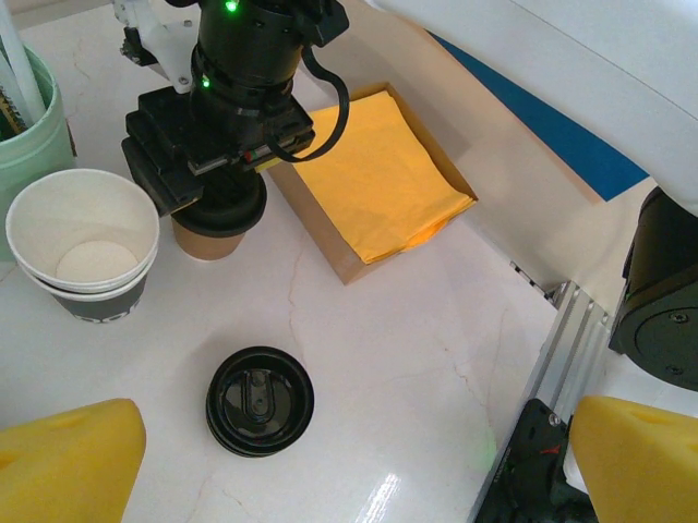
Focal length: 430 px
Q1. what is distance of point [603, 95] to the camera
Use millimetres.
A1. 152 millimetres

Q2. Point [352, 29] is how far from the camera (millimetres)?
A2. 602 millimetres

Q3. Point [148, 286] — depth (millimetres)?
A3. 405 millimetres

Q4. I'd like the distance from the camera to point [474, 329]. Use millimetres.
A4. 536 millimetres

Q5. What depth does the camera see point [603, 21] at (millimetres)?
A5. 138 millimetres

